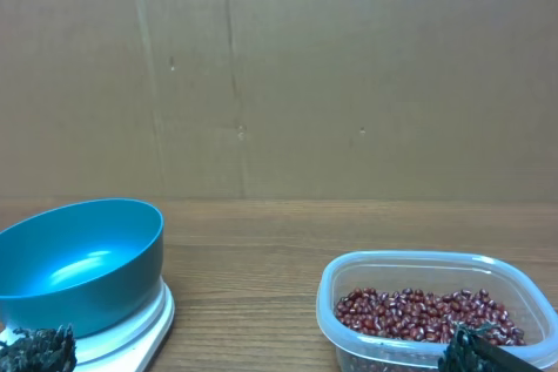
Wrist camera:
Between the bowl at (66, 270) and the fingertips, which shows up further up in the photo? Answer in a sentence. In the photo, the bowl at (66, 270) appears further up.
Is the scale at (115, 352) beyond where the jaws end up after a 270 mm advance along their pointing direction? Nope.
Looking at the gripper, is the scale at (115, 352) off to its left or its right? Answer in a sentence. To bring the tool in line with the scale at (115, 352), nudge it left.
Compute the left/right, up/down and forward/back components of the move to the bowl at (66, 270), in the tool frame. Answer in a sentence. Measured from the fingertips in the end effector's frame, the bowl at (66, 270) lies 209 mm left, 154 mm down and 264 mm forward.
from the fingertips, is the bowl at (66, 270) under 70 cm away Yep.
